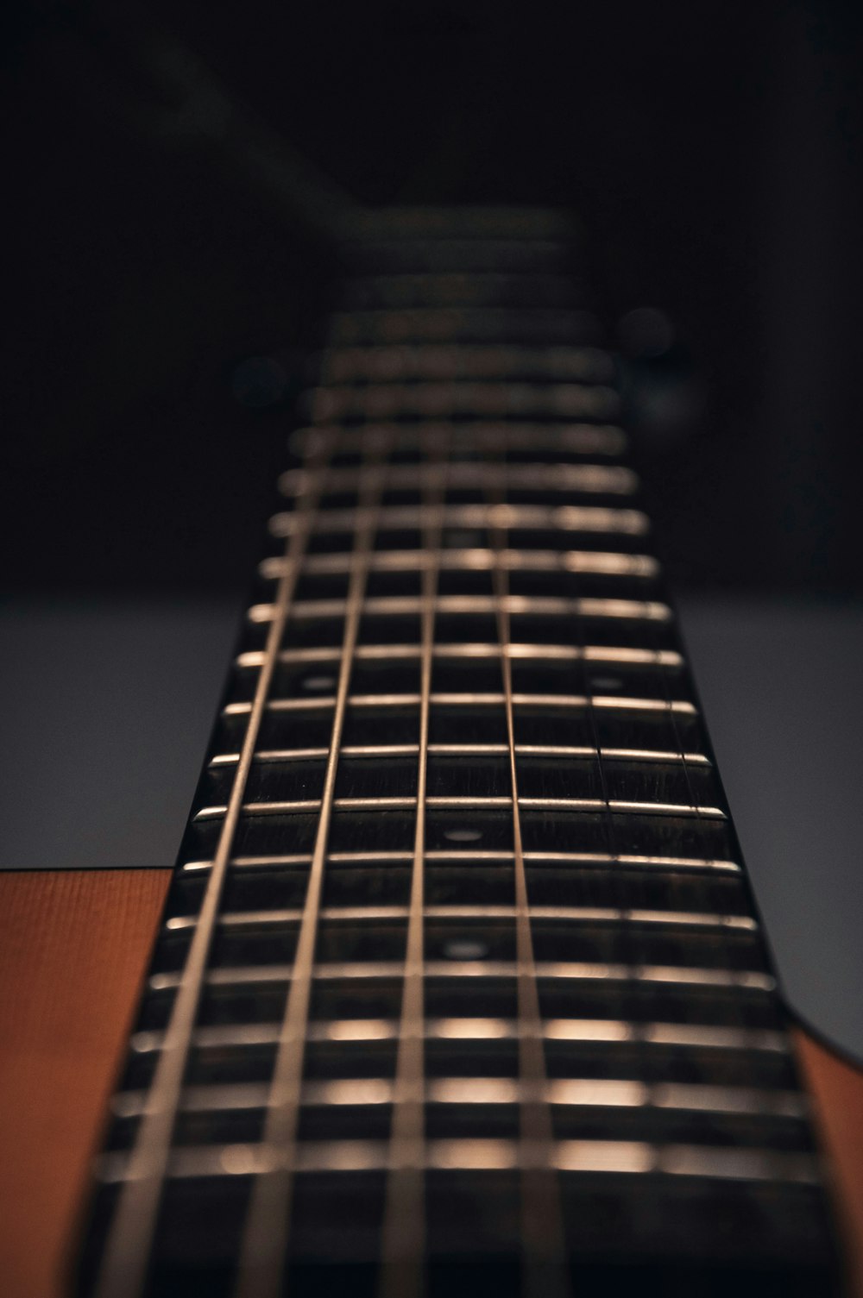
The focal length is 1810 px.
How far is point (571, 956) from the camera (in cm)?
16.0
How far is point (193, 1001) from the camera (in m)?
0.155
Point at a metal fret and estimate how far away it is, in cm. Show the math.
Pixel: (487, 1159)
Edges: (107, 1159), (814, 1159)
Span in pixels = 814 − 107 = 707 px
Physical span ≈ 5.5 cm
Depth = focal length × physical span ÷ span in pixels = 1810 × 5.5 ÷ 707 = 14.1 cm
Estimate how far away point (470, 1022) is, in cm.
15.2
